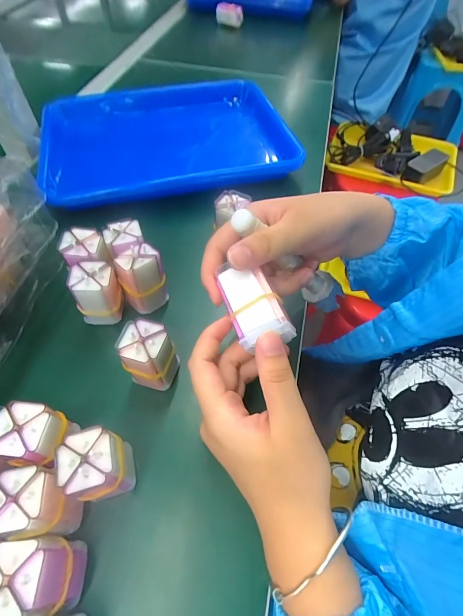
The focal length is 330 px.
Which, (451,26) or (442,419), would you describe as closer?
(442,419)

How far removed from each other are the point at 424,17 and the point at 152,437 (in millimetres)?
1433

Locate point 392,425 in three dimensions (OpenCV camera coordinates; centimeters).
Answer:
(10.7, 7.8, 21.8)

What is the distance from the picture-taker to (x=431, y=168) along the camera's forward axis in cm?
86.2

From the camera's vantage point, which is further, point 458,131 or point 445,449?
point 458,131

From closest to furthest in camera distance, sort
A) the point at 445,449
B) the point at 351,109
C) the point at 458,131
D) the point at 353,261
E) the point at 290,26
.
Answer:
the point at 445,449
the point at 353,261
the point at 290,26
the point at 351,109
the point at 458,131

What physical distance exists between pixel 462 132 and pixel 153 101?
6.216ft

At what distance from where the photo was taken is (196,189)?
1.368 ft

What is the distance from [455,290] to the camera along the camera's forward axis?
0.190m

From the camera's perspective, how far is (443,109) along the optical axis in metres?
1.898

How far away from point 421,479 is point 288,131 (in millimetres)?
437

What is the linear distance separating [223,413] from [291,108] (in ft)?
2.318

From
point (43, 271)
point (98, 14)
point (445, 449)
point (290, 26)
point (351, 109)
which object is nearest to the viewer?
point (445, 449)

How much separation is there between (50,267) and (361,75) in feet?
3.765

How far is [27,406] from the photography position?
215mm

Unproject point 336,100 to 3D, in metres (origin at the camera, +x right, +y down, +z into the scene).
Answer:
(0.334, -0.662, 1.046)

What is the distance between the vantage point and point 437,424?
0.635 feet

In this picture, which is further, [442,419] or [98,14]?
[98,14]

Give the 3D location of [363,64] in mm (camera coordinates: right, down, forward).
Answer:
(407, -751, 1012)

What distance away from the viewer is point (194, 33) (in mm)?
903

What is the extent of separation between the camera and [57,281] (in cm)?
31.6

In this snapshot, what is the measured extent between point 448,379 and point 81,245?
11.70 inches

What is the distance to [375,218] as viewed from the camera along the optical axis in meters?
0.256
